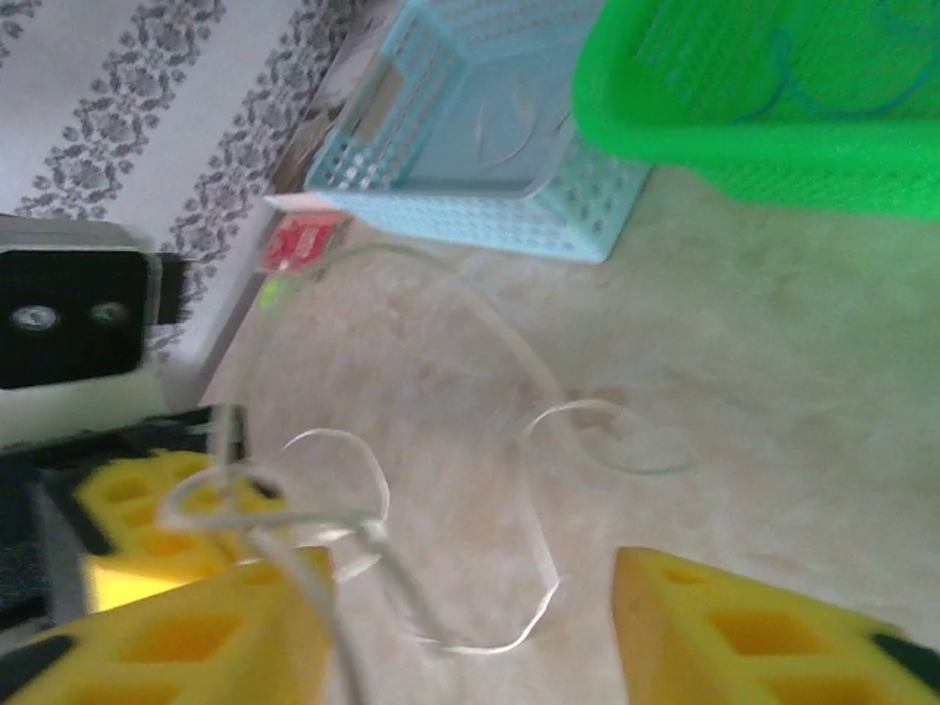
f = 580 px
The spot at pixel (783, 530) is 0.0 in above the tabletop.
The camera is 10.1 in above the tabletop.
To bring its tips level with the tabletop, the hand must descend 7.2 in.
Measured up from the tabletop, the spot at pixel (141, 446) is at 7.8 in.
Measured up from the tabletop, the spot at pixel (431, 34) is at 2.1 in.
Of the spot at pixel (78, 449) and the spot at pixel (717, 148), the spot at pixel (717, 148) is lower.
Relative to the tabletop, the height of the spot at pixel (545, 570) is 0.0 in.
